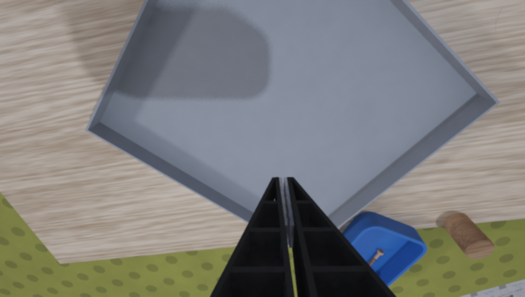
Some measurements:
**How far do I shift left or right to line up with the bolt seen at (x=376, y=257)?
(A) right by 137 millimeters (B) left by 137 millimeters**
(A) right by 137 millimeters

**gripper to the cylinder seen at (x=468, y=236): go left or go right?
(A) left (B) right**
(B) right

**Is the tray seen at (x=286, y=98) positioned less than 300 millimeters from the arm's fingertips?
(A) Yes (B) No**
(A) Yes

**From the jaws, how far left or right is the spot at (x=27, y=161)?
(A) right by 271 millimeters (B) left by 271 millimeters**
(B) left by 271 millimeters

